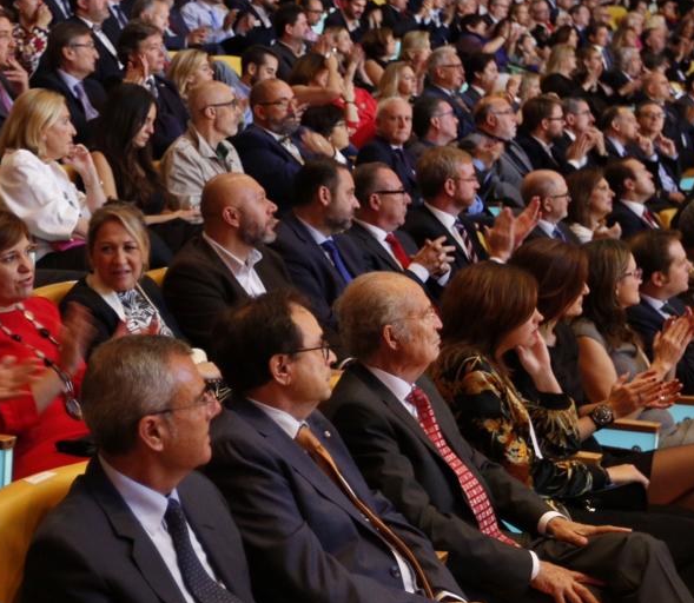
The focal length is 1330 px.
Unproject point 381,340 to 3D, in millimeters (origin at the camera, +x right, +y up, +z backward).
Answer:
(60, -70, -2376)

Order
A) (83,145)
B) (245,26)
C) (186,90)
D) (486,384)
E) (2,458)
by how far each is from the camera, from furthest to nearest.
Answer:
(245,26) > (186,90) > (83,145) > (486,384) > (2,458)

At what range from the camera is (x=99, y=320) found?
266cm

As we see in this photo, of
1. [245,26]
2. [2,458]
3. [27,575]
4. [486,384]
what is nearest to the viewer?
[27,575]

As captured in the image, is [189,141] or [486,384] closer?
[486,384]

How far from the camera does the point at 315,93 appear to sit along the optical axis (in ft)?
16.7

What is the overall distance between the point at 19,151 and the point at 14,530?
1920 millimetres

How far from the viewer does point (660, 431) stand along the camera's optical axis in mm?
3230

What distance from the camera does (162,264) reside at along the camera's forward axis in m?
3.63

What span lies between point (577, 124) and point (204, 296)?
9.42 feet

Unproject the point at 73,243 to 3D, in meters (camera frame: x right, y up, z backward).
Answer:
(-0.73, 0.15, -3.51)

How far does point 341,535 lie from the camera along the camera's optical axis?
2069 millimetres

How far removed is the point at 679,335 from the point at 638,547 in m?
0.95

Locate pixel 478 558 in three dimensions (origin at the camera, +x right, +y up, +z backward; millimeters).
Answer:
(222, -433, -2274)

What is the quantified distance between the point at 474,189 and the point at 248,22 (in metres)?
3.02

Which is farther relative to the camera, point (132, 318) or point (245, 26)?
point (245, 26)

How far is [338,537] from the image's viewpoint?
2.06 meters

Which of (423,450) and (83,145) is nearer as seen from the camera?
(423,450)

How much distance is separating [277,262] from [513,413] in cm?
95

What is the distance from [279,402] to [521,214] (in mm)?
2214

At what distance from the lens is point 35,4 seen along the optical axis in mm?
5167

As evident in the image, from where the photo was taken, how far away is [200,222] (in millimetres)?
3932

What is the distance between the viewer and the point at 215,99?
13.5ft
